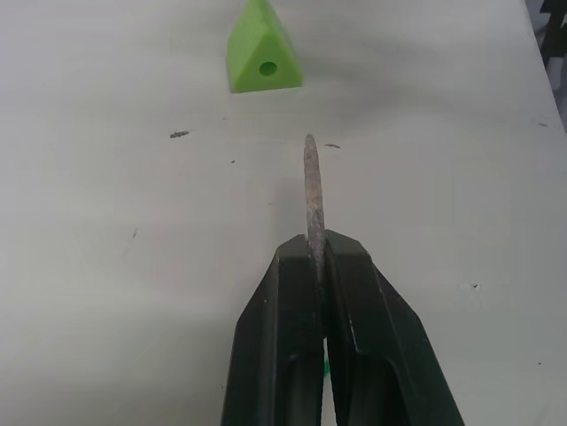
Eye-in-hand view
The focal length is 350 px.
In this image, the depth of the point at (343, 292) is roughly 6.7 centimeters.
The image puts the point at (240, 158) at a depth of 14.9 centimeters.
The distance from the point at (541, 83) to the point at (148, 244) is 20.7 centimeters.
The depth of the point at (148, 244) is 12.6 centimeters.
